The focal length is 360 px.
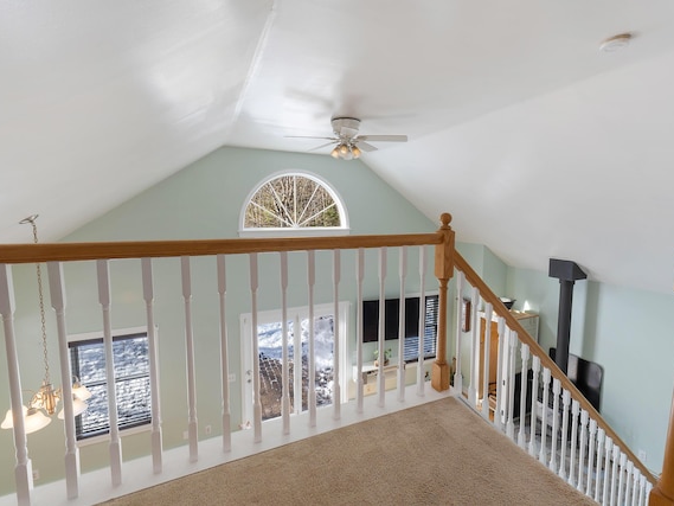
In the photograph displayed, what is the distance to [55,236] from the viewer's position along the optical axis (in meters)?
4.21

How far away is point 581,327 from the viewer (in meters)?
5.49

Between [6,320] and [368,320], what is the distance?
518 cm

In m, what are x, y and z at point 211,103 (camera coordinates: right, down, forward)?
(-0.95, -1.13, 2.79)

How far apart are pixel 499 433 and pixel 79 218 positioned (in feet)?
14.7

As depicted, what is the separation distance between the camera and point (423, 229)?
6.62m

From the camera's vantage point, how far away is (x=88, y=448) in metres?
4.50

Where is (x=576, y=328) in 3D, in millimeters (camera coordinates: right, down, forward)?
(3742, 1183, 5563)

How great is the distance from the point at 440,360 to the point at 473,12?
5.90ft

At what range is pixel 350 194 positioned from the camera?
5.93 meters

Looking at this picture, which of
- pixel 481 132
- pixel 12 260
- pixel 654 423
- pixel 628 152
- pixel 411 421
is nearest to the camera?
pixel 12 260

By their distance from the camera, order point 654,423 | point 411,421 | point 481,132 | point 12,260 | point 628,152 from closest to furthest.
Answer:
point 12,260
point 411,421
point 628,152
point 481,132
point 654,423

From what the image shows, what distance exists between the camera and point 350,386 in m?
5.94

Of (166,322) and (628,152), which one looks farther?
(166,322)

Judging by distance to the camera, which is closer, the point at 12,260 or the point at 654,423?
the point at 12,260

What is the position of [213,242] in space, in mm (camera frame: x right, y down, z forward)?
(-466, -41, 1403)

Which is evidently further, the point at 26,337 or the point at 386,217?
the point at 386,217

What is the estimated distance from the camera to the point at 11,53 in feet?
3.41

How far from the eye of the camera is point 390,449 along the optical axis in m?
1.53

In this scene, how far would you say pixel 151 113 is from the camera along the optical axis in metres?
2.28

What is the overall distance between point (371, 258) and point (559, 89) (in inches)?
150

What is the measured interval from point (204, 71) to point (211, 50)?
0.82 feet

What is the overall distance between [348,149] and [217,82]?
1469 millimetres
